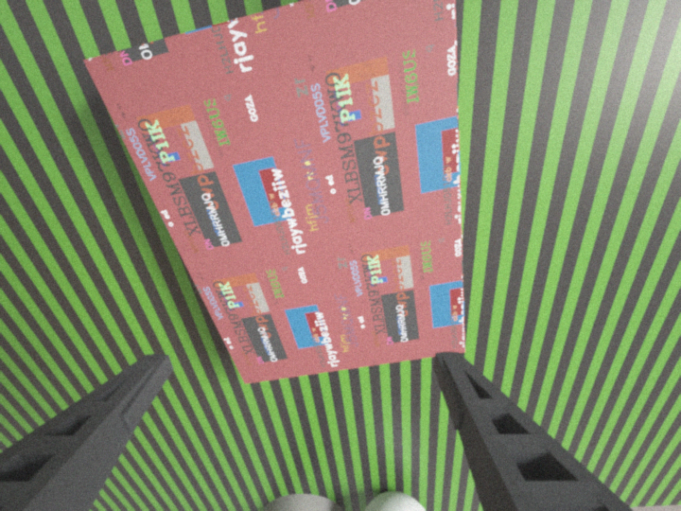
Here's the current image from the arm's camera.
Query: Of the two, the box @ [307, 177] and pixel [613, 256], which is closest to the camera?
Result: The box @ [307, 177]
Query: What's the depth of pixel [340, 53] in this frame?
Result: ~11.7 centimeters
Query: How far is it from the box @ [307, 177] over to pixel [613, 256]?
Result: ~19.5 centimeters
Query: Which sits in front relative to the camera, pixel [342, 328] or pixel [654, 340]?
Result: Pixel [342, 328]
